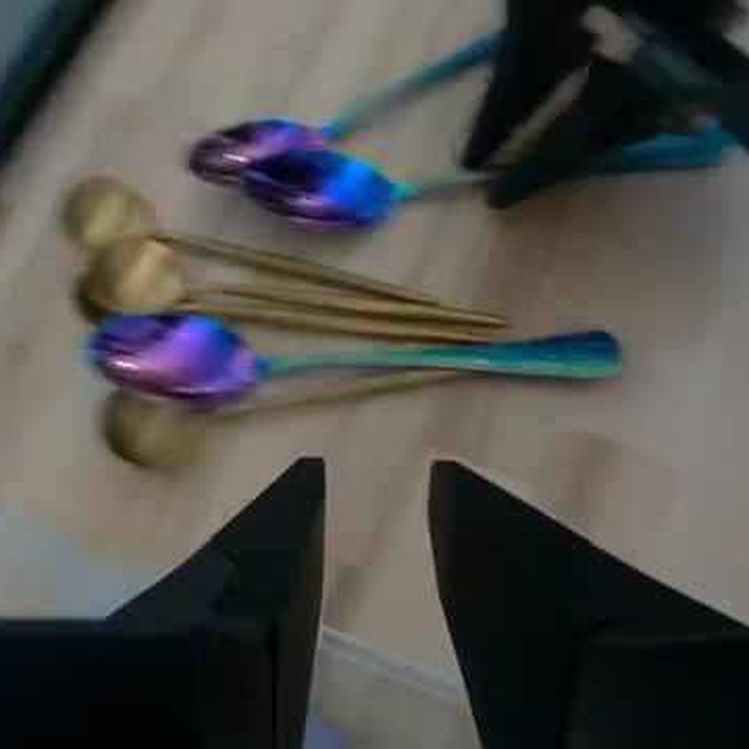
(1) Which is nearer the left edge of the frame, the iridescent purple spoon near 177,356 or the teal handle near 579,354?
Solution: The iridescent purple spoon.
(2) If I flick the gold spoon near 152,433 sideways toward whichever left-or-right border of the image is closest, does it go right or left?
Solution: Left.
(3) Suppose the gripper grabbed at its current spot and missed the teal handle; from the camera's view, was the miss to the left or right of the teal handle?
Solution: Left.
